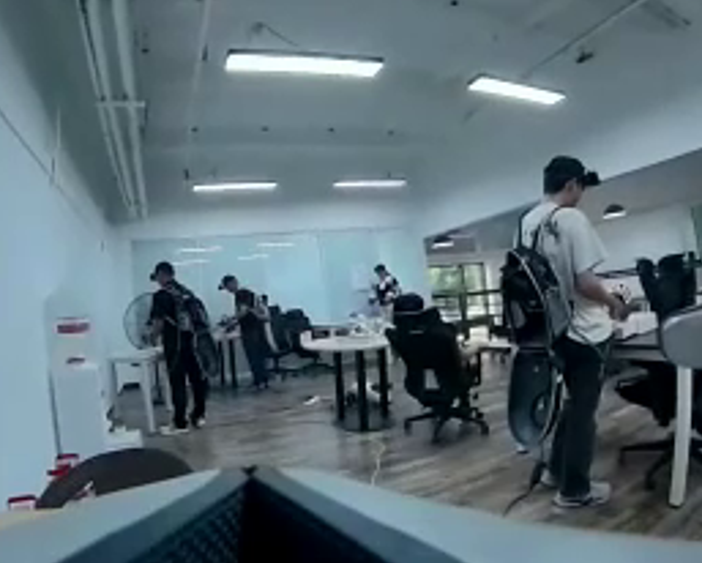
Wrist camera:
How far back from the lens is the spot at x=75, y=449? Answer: 195.2 cm
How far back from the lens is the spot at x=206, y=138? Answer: 480.6 cm
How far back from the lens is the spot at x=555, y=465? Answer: 213.3 cm
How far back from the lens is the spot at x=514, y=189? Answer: 536.8 cm
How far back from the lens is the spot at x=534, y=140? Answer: 542.4 cm
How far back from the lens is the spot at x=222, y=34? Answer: 334.1 cm
